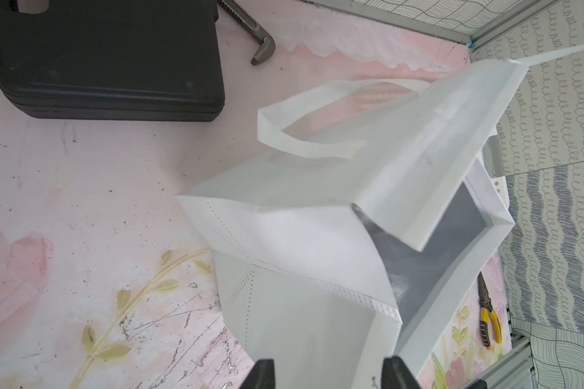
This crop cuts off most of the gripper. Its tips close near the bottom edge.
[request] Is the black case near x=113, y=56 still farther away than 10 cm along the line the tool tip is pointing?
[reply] yes
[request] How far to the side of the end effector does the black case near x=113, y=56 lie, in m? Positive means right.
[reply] -0.21
